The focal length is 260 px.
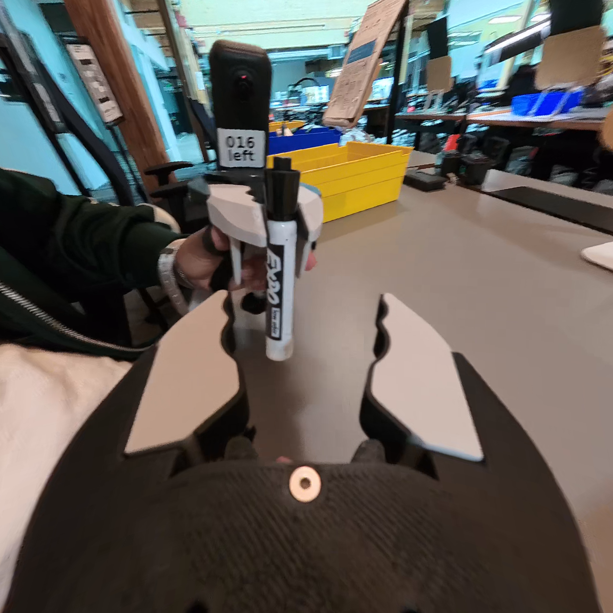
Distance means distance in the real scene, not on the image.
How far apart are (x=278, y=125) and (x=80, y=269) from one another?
4.179 ft

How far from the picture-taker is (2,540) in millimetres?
134

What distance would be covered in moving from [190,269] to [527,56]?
725.3 centimetres

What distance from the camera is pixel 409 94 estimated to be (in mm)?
3495

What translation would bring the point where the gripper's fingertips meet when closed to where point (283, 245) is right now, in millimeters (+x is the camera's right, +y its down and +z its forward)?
(-12, -25, -9)

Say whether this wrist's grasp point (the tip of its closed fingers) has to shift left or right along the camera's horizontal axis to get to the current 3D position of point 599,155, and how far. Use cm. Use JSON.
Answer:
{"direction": "right", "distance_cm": 148.4}

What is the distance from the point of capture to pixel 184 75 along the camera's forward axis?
4588 millimetres

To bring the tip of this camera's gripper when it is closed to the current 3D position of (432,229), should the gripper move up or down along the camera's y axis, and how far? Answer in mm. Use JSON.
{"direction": "up", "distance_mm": 129}

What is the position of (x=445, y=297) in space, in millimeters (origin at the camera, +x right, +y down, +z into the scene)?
(166, -11, 308)

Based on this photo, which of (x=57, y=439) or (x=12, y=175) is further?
(x=12, y=175)

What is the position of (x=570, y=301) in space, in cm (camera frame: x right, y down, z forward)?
(29.2, -0.5, 28.5)

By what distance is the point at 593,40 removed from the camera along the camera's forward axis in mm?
1233

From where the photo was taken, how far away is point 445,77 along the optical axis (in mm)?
2144

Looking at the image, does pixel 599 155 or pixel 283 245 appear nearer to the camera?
pixel 283 245

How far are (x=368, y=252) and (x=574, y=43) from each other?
1.978m

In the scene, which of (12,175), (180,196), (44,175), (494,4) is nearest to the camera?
(12,175)

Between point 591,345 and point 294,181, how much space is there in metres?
0.307

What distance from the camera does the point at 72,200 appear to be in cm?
31.5

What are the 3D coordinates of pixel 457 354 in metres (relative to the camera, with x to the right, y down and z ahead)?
(0.052, 0.017, 0.089)

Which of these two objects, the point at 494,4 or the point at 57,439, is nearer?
the point at 57,439

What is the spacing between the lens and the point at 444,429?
65mm

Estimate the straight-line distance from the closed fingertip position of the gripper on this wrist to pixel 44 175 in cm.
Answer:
497.3

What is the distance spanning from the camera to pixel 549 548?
46 millimetres

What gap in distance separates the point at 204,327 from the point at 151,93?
22.683 feet

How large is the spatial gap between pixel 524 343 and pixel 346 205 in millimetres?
382

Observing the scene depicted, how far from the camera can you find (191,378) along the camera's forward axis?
0.077 metres

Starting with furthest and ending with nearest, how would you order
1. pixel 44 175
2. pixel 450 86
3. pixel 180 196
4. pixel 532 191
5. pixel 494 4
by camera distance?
pixel 494 4, pixel 44 175, pixel 450 86, pixel 180 196, pixel 532 191
